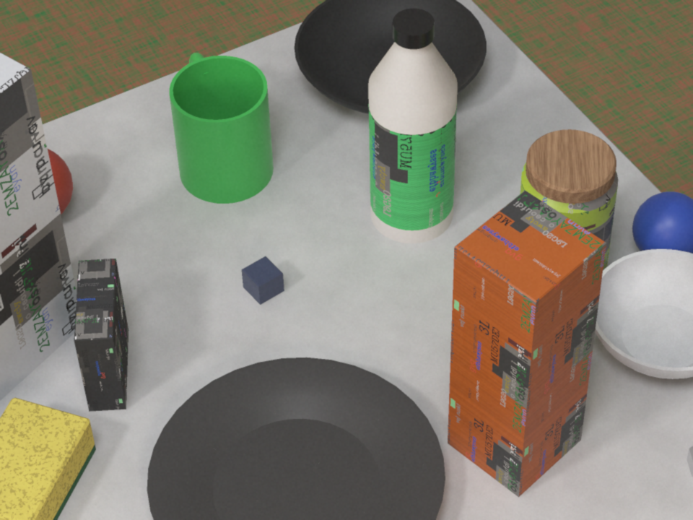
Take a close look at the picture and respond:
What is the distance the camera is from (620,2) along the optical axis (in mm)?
2952

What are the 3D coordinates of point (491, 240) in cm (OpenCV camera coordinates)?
(9.1, -1.2, 111.8)

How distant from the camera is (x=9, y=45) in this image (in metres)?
2.91

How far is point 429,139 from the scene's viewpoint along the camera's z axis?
1320 mm

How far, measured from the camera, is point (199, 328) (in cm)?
134.8

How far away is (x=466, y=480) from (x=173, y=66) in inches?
67.93

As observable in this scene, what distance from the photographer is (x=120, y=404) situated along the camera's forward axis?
1293mm

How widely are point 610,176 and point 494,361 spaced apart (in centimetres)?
18.9

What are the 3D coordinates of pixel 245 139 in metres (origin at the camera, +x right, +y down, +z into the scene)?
(-0.079, -0.094, 1.389)

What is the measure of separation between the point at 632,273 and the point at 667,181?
4.464 ft

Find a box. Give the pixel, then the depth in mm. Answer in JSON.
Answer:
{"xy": [522, 340], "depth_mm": 1120}

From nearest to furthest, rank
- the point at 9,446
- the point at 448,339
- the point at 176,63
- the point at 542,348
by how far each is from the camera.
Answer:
the point at 542,348 < the point at 9,446 < the point at 448,339 < the point at 176,63

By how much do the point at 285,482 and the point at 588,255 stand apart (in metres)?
0.29

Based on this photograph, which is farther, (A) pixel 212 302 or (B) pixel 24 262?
(A) pixel 212 302

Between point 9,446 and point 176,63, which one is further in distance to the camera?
point 176,63

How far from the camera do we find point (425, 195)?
136.3 centimetres

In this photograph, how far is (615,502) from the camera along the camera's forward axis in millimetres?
1235

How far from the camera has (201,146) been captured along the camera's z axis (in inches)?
54.77

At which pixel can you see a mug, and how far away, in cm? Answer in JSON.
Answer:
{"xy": [221, 145], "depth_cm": 138.7}
